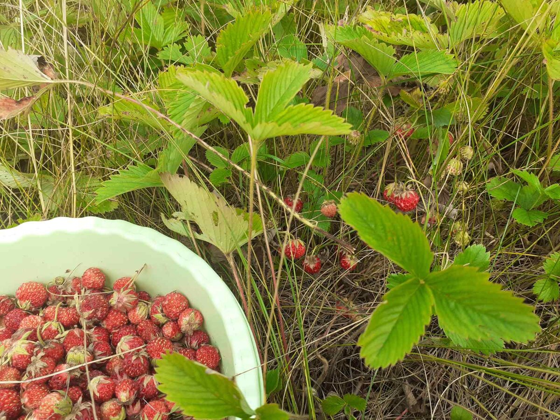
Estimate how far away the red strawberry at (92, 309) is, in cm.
29.0
